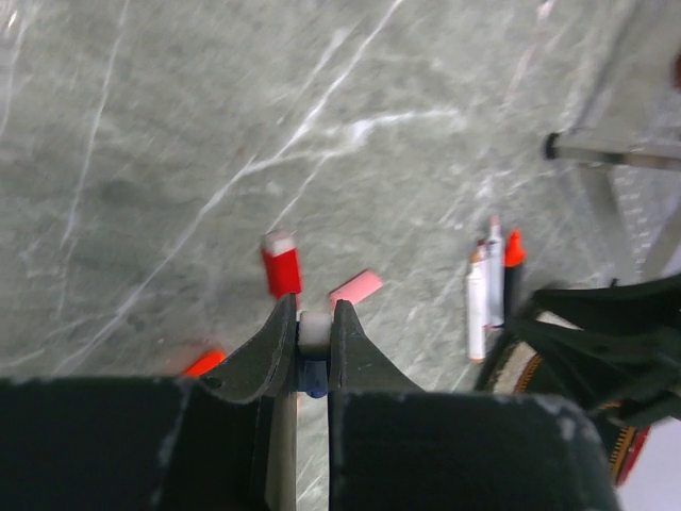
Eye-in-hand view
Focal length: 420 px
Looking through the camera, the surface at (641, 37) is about 0.374m away.
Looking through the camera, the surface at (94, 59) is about 0.129m away.
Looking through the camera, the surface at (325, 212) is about 0.210m away.
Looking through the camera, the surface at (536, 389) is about 0.437m away.
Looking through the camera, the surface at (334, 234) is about 0.219m away.
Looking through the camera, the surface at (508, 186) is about 0.325m away.
